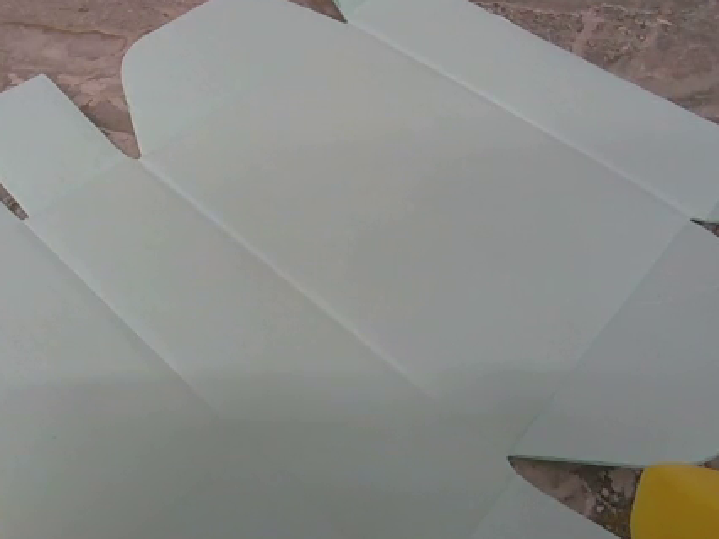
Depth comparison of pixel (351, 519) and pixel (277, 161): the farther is pixel (277, 161).
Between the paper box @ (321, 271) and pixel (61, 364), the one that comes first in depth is pixel (61, 364).
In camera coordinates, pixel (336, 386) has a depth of 16.8 cm.
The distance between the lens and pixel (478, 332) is 18.2 cm.
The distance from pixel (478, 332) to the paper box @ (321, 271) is 4.6 cm.
